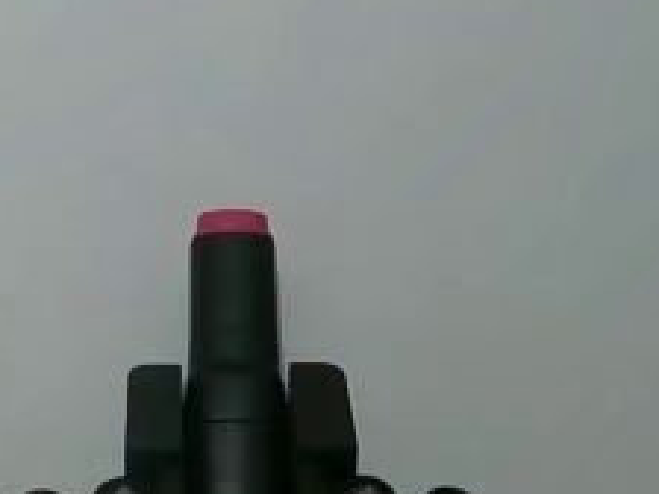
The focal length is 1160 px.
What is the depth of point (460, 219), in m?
0.21
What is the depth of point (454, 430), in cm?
19.2
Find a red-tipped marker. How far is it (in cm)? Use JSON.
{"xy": [225, 219], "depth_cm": 18.6}
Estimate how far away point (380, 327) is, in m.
0.20
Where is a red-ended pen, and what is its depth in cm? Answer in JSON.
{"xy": [236, 395], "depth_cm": 16.5}
